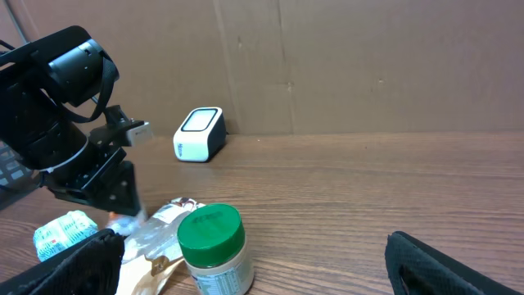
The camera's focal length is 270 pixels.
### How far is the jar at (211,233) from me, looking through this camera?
~0.255 m.

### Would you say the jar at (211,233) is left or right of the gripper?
Left.

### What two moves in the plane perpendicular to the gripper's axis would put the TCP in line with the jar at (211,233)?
0.047 m to the left, 0.111 m down.

